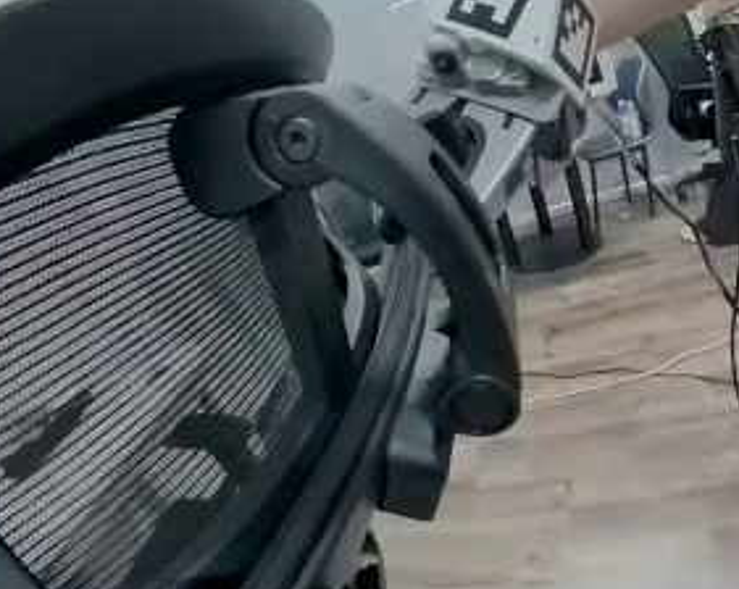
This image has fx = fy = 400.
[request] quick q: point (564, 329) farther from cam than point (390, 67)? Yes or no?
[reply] no
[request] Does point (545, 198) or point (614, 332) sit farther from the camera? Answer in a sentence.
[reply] Comparing point (545, 198) with point (614, 332), the object at greater depth is point (545, 198).
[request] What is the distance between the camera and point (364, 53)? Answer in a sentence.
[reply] The camera is separated from point (364, 53) by 258 cm.
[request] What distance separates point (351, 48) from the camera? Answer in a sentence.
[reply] In camera coordinates, point (351, 48) has a depth of 257 cm.
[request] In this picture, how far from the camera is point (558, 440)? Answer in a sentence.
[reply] The scene depth at point (558, 440) is 116 cm.
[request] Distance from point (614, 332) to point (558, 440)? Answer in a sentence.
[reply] From point (558, 440) to point (614, 332) it is 57 cm.
